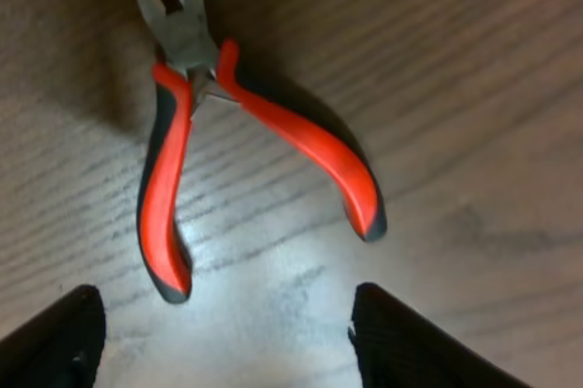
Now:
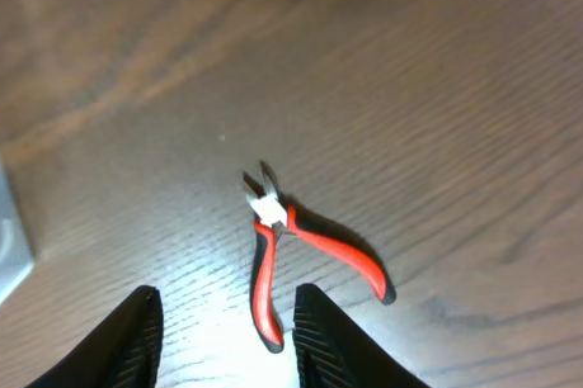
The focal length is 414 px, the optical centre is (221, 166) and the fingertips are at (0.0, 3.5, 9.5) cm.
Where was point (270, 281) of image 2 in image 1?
[176, 185]
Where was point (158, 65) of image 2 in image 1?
out of view
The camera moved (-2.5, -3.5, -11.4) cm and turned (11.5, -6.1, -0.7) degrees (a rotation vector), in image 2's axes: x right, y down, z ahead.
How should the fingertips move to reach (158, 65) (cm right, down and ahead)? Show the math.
In image 1: out of view, so can't triangulate
Depth by eye ≈ 22.6 cm
Right of the camera = (x − centre x) × depth / focal length = (158 − 221) × 22.6 / 414 = -3.4 cm
Down from the camera = (y − centre y) × depth / focal length = (65 − 166) × 22.6 / 414 = -5.5 cm
From the fingertips = (right, down, depth) − fingertips = (-3.4, -5.5, 22.6) − (0.0, 3.5, 9.5) = (-3.4, -9.0, 13.1) cm
Would the fingertips close on that exact spot? no
